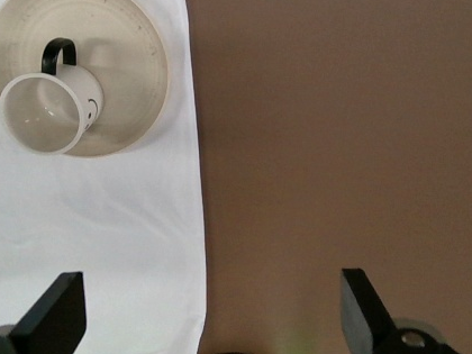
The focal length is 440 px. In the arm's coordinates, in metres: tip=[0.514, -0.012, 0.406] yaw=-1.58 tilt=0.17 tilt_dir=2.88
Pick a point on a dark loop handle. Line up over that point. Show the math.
Dark loop handle: pixel (61, 44)
Where the gripper would land: (243, 78)
Offset right in the picture ≈ -0.204 m
Offset up in the picture ≈ 0.050 m
Picture right, in the arm's axes = (cos(yaw), sin(yaw)) = (cos(-1.58), sin(-1.58)) = (-0.009, -1.000)
Picture up, in the arm's axes = (-sin(yaw), cos(yaw)) = (1.000, -0.009)
Move = offset right · picture right + offset up · picture up = -0.204 · (-0.009, -1.000) + 0.050 · (1.000, -0.009) = (0.052, 0.204) m
Target = tip + move = (0.514, -0.012) + (0.052, 0.204) = (0.566, 0.192) m
Distance to move = √(0.052² + 0.204²) = 0.211 m
Lined up already (within 0.02 m)? 0.211 ≥ 0.02, so no
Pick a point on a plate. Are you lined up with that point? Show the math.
Plate: pixel (118, 42)
Where the gripper would land: (243, 78)
Offset right in the picture ≈ -0.154 m
Offset up in the picture ≈ 0.048 m
Picture right, in the arm's axes = (cos(yaw), sin(yaw)) = (cos(-1.58), sin(-1.58)) = (-0.009, -1.000)
Picture up, in the arm's axes = (-sin(yaw), cos(yaw)) = (1.000, -0.009)
Move = offset right · picture right + offset up · picture up = -0.154 · (-0.009, -1.000) + 0.048 · (1.000, -0.009) = (0.049, 0.154) m
Target = tip + move = (0.514, -0.012) + (0.049, 0.154) = (0.563, 0.142) m
Distance to move = √(0.049² + 0.154²) = 0.162 m
Lined up (within 0.02 m)? 0.162 ≥ 0.02, so no
